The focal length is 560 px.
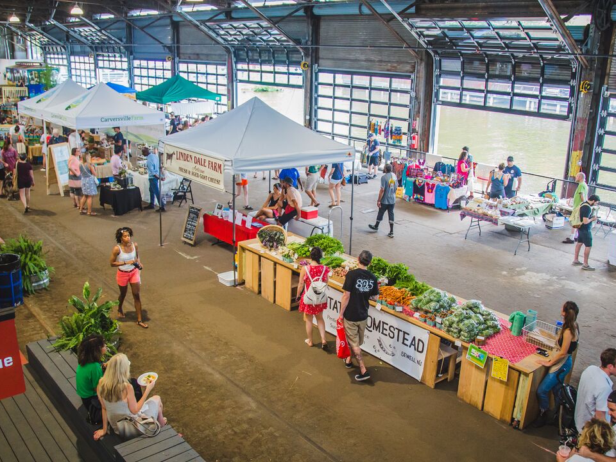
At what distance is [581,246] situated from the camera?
12836 mm

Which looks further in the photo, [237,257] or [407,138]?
[407,138]

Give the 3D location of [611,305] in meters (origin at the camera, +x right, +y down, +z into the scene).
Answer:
(5.07, 1.24, 9.50)

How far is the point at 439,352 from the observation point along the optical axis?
6782 millimetres

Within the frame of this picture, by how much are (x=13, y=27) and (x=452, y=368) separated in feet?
167

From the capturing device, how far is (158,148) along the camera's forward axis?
1100 cm

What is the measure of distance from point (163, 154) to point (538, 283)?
739 cm

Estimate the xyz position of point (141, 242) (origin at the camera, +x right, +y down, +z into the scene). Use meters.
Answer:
(-3.52, 0.25, 11.83)

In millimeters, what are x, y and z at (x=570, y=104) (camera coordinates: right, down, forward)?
(6903, -3313, 14894)

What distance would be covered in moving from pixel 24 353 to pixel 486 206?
983 centimetres

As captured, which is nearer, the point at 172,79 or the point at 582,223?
the point at 582,223

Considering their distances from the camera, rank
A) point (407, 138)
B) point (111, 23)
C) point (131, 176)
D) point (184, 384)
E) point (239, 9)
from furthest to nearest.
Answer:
point (111, 23) → point (239, 9) → point (407, 138) → point (131, 176) → point (184, 384)

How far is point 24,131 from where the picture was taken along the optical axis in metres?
20.6

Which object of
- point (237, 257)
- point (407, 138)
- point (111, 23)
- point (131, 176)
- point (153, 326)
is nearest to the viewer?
point (153, 326)

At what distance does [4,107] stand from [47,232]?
19500 millimetres

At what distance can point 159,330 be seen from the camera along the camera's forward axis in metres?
8.09

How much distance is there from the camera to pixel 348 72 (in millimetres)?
20978

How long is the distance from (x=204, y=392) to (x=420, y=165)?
39.0 feet

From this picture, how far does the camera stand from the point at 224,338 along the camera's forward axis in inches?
310

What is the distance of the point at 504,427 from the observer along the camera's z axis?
6130 millimetres

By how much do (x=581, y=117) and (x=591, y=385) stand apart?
10.9 m

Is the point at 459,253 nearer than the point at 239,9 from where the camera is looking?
Yes

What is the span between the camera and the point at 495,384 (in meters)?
6.21
